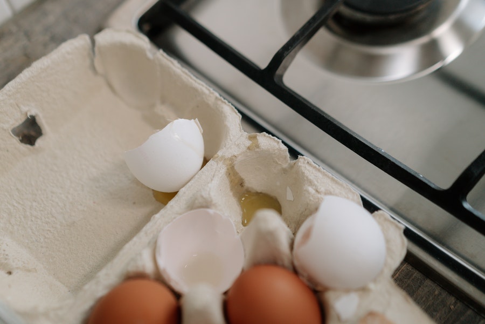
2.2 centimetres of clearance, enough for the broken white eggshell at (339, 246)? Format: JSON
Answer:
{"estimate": false}
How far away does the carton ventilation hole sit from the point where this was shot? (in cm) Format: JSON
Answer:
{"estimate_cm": 39.6}
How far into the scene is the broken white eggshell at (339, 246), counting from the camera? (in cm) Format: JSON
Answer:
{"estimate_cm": 31.8}
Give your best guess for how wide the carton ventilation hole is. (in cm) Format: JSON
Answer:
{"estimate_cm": 1.5}
